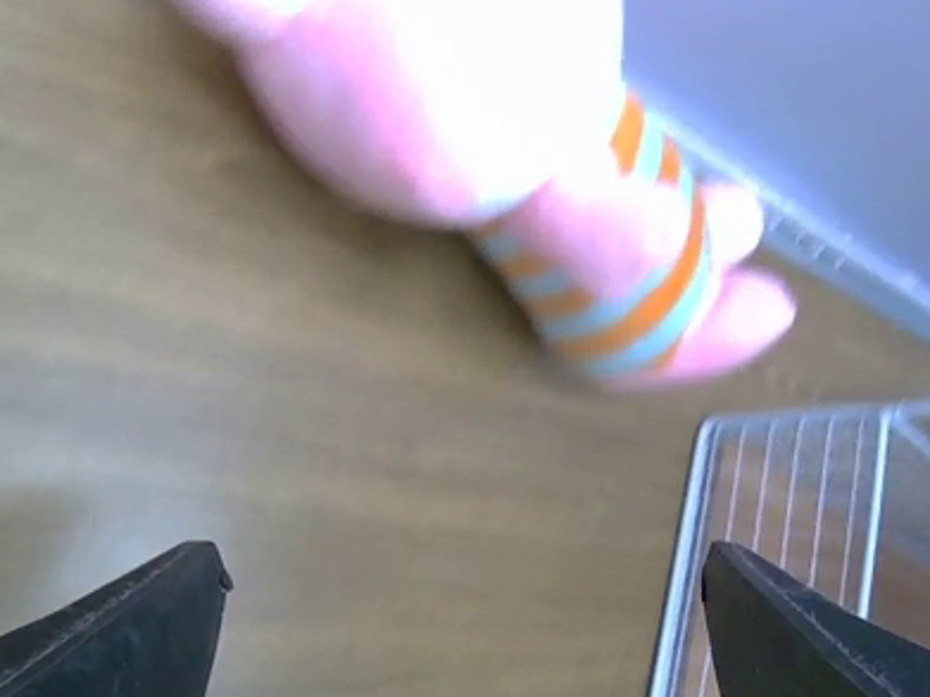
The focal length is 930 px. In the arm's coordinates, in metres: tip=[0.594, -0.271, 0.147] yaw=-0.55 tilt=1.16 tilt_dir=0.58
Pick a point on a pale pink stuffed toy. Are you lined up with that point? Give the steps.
Pale pink stuffed toy: pixel (422, 22)
Where the gripper would land if lowered straight down: (147, 562)
Error right in the image: about 0.022 m
Error up in the image: about 0.118 m
Image right, in the arm's axes = (cos(yaw), sin(yaw)) = (cos(-0.55), sin(-0.55)) = (0.853, -0.523)
Image up, in the arm's axes = (-sin(yaw), cos(yaw)) = (0.523, 0.853)
Move = error right * image right + error up * image up = 0.022 * (0.853, -0.523) + 0.118 * (0.523, 0.853) = (0.080, 0.089) m
New position = tip + move = (0.594, -0.271) + (0.080, 0.089) = (0.674, -0.182) m
Length of the move = sqrt(0.080^2 + 0.089^2) = 0.120 m
Lined up (within 0.02 m)? 0.120 >= 0.02, so no
